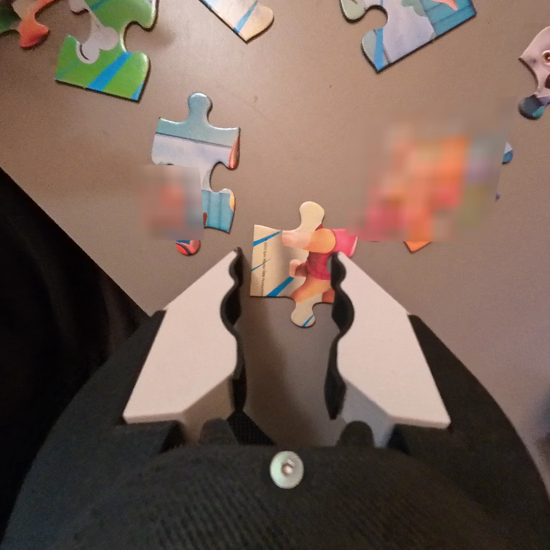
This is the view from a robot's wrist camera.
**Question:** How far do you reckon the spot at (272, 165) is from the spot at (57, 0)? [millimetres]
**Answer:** 142 mm.

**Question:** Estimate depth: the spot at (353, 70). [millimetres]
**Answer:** 150 mm.

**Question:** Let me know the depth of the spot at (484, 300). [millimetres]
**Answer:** 151 mm.

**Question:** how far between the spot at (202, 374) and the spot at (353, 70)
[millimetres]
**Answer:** 168 mm.

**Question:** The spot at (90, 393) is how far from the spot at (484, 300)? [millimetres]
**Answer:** 183 mm.

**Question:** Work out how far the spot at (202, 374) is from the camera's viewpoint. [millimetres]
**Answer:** 72 mm.

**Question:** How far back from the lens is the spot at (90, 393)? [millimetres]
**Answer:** 68 mm.

